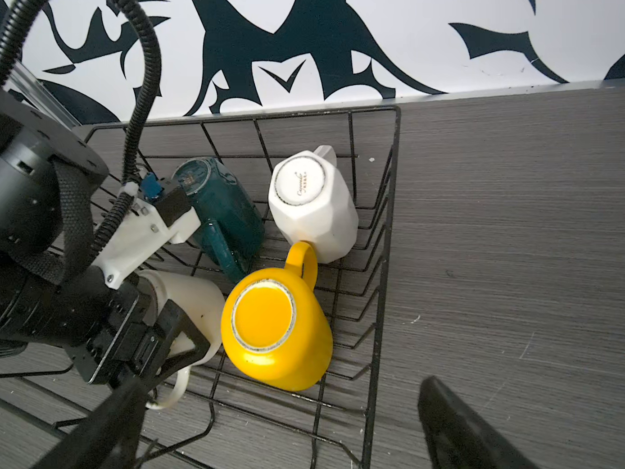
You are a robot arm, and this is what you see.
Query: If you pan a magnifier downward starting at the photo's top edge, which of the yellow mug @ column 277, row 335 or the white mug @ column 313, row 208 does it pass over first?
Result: the white mug
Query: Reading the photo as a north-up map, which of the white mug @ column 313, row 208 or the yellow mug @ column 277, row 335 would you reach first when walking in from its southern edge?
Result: the yellow mug
